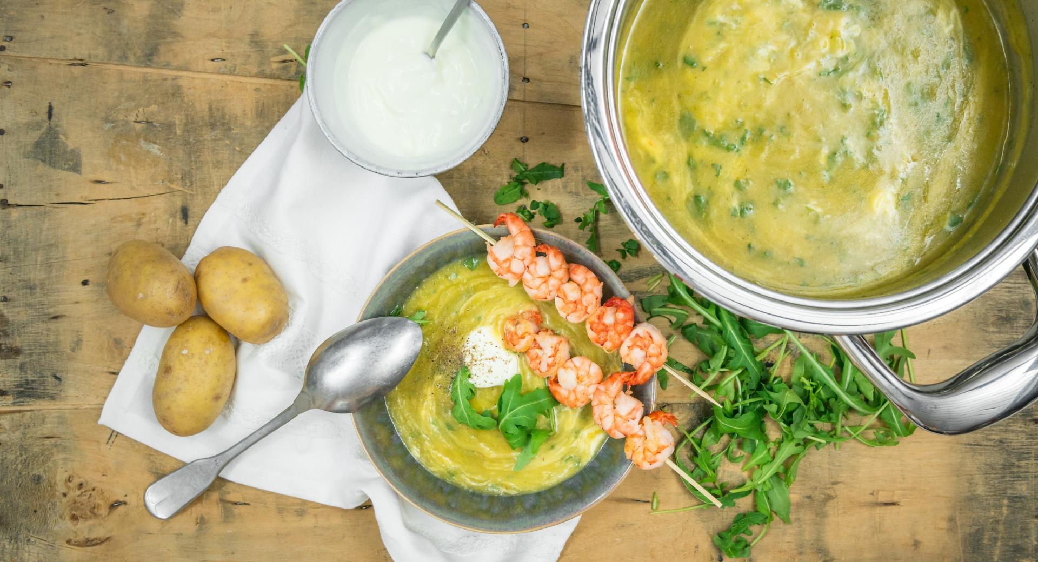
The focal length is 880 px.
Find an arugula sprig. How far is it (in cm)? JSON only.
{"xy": [507, 414], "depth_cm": 50.7}
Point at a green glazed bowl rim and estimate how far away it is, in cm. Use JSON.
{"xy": [444, 490], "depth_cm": 52.5}
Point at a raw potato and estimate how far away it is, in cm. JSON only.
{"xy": [193, 376], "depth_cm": 51.7}
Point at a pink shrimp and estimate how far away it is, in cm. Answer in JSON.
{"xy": [512, 249], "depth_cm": 49.4}
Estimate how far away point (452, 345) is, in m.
0.530
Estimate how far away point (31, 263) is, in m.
0.550
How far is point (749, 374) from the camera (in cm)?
54.1
